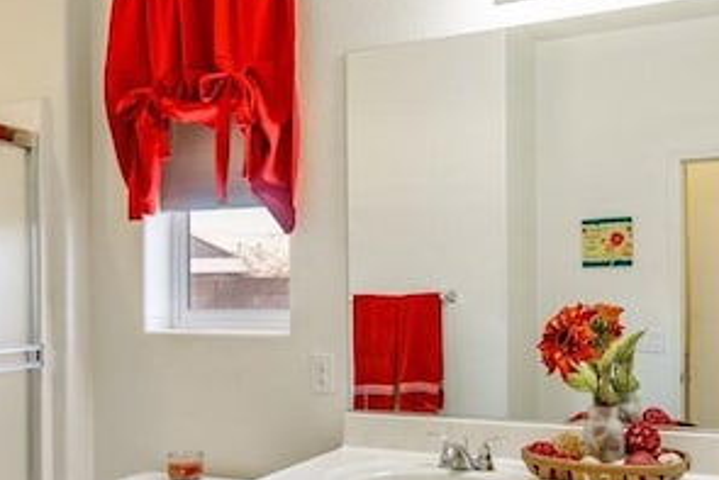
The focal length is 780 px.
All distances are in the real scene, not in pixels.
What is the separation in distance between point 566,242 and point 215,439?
1.27m

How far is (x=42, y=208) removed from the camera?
2.69m

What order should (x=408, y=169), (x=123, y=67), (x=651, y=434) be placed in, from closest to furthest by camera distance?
(x=651, y=434) → (x=408, y=169) → (x=123, y=67)

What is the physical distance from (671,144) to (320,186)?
1.00m

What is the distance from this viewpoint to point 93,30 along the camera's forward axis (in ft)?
9.17

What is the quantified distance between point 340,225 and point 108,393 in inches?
41.2

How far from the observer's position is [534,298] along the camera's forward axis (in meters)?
2.02

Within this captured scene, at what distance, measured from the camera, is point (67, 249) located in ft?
8.77

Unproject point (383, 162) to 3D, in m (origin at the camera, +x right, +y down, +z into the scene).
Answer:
(0.07, -0.22, 2.25)

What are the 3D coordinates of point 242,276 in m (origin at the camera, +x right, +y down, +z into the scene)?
(-0.38, 0.13, 2.61)

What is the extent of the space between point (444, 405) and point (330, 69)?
1.04 m

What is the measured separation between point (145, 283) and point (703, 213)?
5.73 ft

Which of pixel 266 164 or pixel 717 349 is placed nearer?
pixel 717 349

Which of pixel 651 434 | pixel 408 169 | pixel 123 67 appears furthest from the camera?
pixel 123 67

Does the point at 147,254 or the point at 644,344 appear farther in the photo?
the point at 147,254

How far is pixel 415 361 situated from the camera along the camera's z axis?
217cm

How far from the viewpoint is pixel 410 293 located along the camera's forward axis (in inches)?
86.5

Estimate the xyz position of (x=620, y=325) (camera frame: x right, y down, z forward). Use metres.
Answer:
(0.65, 0.21, 1.88)

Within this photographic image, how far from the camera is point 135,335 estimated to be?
8.66 feet

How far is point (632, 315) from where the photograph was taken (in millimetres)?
1905

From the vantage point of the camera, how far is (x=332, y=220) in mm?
2334

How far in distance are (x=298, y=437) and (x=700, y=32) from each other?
5.10ft

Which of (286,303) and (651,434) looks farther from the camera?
(286,303)
